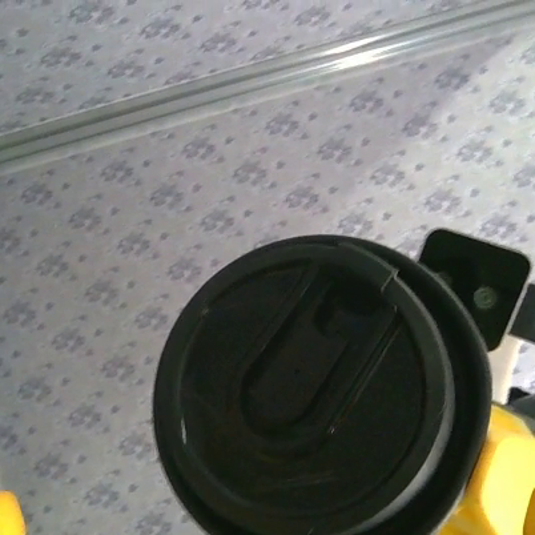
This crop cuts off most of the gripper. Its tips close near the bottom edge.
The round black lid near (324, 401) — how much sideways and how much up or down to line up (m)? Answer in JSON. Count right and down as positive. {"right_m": 0.012, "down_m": -0.004}
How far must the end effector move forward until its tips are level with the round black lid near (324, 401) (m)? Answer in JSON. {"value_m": 0.031}
